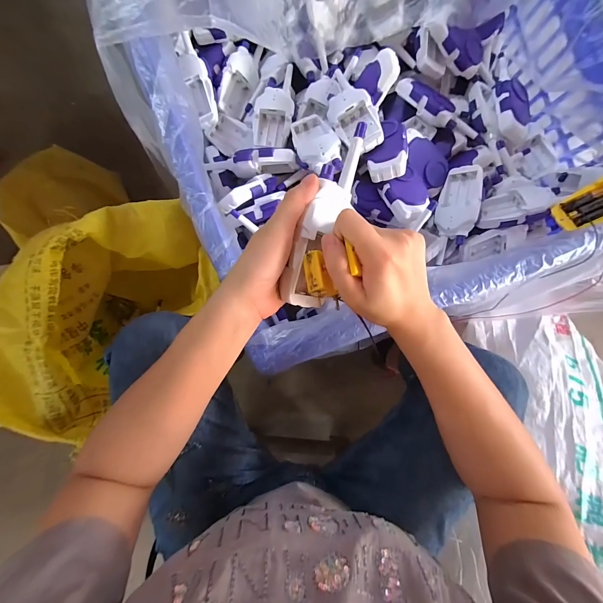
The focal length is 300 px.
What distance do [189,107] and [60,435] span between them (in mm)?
476

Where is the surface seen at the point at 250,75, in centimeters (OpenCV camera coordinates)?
(-8.9, -39.4, 52.7)

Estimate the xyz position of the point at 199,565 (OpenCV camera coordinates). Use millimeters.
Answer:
(-69, 178, 203)

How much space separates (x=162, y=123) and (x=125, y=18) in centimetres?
10.0

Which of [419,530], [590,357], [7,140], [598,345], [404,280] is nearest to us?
[404,280]

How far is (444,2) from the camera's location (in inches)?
18.72

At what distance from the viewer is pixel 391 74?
443 millimetres

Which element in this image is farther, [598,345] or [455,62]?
[598,345]

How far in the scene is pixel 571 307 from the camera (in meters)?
0.527

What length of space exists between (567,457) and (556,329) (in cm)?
28.3

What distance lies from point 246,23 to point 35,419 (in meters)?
0.589

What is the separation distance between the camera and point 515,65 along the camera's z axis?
1.787 ft

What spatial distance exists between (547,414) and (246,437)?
0.482 meters

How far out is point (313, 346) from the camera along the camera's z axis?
36.0 cm

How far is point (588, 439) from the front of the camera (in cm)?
47.8

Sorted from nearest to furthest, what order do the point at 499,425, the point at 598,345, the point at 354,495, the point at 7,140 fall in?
the point at 499,425 < the point at 354,495 < the point at 7,140 < the point at 598,345

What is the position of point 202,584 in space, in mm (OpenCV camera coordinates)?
(-60, 173, 185)

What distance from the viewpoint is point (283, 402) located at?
0.763m

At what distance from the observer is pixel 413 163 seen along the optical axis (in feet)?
1.580

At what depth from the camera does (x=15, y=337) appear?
0.401 meters

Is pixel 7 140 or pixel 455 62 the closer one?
pixel 455 62

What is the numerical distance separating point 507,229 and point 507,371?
26.3 centimetres

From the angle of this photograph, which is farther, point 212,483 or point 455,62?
point 455,62
